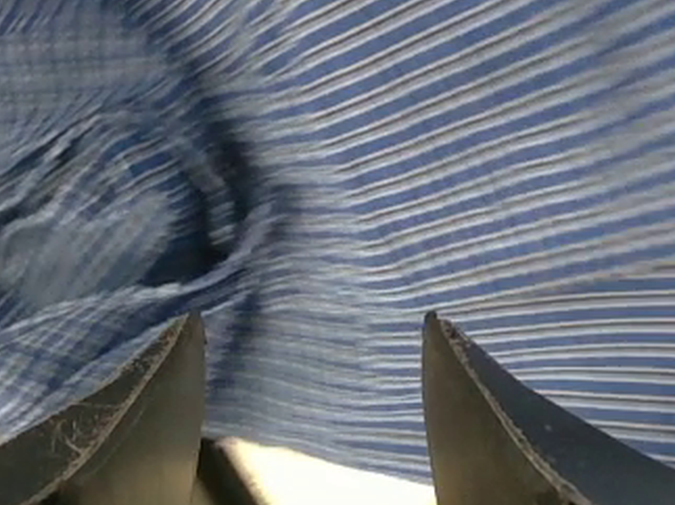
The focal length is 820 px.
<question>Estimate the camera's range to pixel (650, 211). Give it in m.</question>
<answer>about 0.175 metres</answer>
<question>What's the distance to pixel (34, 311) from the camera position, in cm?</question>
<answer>about 23.4 centimetres</answer>
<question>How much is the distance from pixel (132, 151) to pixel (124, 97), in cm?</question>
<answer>about 2.8 centimetres</answer>
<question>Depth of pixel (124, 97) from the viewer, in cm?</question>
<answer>about 23.1 centimetres</answer>
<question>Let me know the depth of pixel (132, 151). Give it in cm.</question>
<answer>about 21.1 centimetres</answer>
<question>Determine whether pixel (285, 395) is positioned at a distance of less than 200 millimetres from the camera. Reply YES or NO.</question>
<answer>NO</answer>
